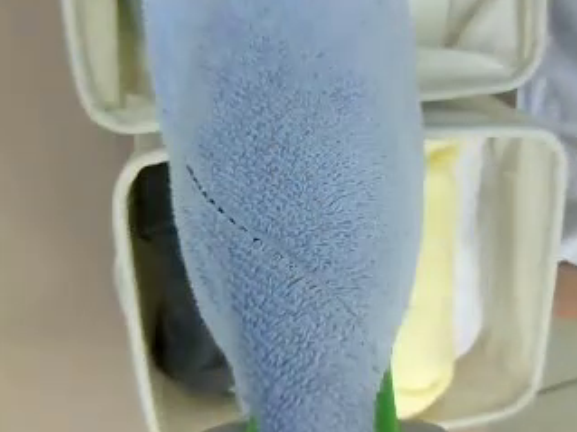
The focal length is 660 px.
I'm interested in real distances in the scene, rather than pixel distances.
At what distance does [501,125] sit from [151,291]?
0.841ft

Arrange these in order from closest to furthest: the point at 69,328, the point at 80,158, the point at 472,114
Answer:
the point at 472,114
the point at 80,158
the point at 69,328

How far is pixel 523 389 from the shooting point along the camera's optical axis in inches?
17.96

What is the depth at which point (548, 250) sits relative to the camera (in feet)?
1.383

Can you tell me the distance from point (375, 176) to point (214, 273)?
33 mm

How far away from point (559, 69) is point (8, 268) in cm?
47.8

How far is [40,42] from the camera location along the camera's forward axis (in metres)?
0.453

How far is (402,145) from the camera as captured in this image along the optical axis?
122mm

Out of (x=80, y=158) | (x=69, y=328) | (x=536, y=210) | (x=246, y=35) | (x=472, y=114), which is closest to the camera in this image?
(x=246, y=35)

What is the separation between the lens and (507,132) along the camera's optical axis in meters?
0.377

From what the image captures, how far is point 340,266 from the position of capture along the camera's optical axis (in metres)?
0.111

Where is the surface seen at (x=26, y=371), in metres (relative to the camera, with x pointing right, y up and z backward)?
(-0.237, -0.140, -0.550)

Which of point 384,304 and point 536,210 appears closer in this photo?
point 384,304

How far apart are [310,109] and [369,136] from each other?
0.041ft

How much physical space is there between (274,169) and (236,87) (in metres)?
0.015

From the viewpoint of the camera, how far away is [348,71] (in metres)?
0.113

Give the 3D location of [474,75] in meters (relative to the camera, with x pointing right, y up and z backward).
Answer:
(0.116, 0.088, -0.391)

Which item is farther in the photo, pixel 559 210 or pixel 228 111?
pixel 559 210

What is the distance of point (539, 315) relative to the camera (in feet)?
1.452

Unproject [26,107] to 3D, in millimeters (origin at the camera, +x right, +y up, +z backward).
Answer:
(-200, 81, -469)

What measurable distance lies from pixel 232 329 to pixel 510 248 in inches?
15.44

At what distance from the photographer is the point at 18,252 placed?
20.06 inches

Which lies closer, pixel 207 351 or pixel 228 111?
pixel 228 111
